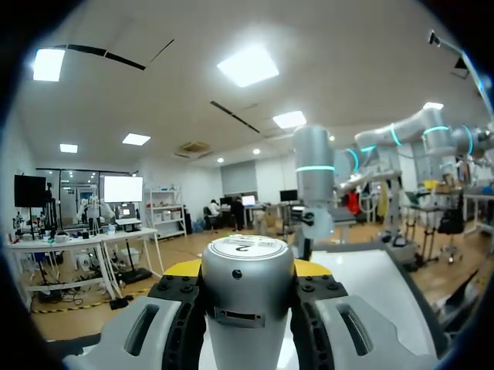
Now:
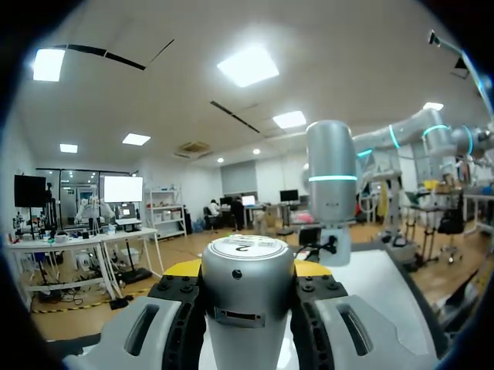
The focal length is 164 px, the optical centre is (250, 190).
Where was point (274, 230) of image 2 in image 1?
[274, 230]
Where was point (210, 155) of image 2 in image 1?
[210, 155]
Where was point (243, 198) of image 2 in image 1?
[243, 198]
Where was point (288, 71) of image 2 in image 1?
[288, 71]
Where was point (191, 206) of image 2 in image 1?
[191, 206]
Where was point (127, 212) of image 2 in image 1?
[127, 212]
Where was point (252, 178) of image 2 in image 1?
[252, 178]
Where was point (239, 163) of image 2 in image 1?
[239, 163]
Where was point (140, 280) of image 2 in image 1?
[140, 280]
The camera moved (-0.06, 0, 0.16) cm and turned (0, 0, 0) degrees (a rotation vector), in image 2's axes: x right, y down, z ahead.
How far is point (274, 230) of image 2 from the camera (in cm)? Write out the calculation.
Match in image 1: (274, 230)
Lens distortion: small
Corrected for the turn = (274, 230) rotated by (0, 0, 0) degrees = (274, 230)
Disparity in x = 274 - 274 = 0 px, too small to triangulate
Depth by eye ~ 387.8 cm
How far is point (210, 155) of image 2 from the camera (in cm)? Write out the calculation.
Match in image 1: (210, 155)
Lens distortion: small
Corrected for the turn = (210, 155) rotated by (0, 0, 0) degrees = (210, 155)
Disparity in x = 210 - 210 = 0 px, too small to triangulate
Depth by eye ~ 502.9 cm
